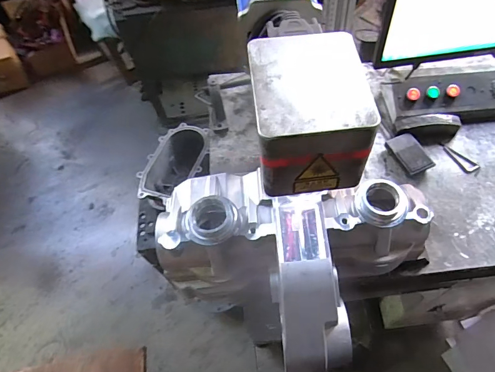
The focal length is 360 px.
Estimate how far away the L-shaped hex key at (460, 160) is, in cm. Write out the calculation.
Opposite edges: (440, 145), (479, 169)
Physical size ≈ 10.8 cm
Size in the image = √((479 − 440)² + (169 − 145)²) = 46 px
Distance from the camera = focal length × physical size / size in the image = 360 × 10.8 / 46 = 84.5 cm
